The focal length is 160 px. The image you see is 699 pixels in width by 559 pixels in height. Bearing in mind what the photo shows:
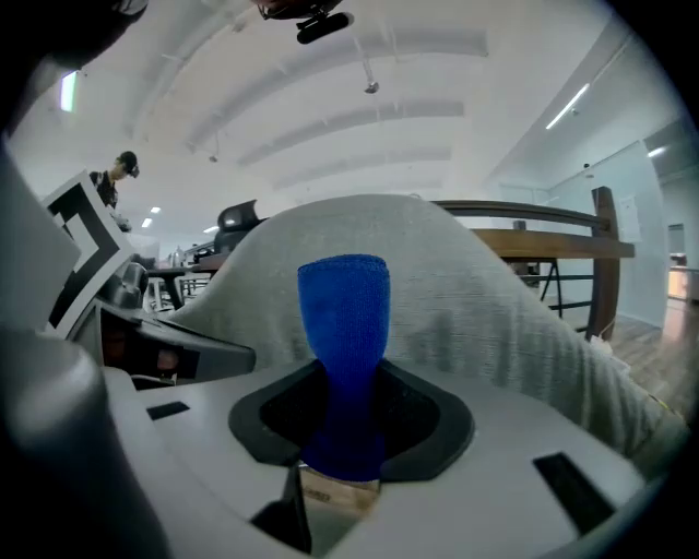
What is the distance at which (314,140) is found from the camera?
9.750 ft

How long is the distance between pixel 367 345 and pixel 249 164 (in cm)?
498.5

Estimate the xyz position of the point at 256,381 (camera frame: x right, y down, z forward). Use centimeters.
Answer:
(-4.6, 5.0, 6.5)

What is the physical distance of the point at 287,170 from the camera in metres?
3.836

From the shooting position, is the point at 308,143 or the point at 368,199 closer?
the point at 368,199

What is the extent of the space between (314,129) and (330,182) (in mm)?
1879

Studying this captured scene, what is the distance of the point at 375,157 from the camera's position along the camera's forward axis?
3616mm

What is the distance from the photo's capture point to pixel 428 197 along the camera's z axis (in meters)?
5.043

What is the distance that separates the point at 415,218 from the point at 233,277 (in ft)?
0.745

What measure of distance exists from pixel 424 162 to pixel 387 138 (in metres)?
1.266

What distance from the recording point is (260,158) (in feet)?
10.477

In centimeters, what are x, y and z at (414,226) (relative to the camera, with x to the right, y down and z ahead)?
(6.0, -4.9, 14.9)

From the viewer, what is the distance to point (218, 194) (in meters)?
3.548

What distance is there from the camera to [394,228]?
0.154 m

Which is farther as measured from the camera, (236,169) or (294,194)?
(294,194)

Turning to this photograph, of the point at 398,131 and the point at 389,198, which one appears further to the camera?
the point at 398,131

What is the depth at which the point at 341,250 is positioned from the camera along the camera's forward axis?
16.8cm

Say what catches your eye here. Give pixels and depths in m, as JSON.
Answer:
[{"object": "blue cloth", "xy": [344, 317], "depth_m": 0.089}]
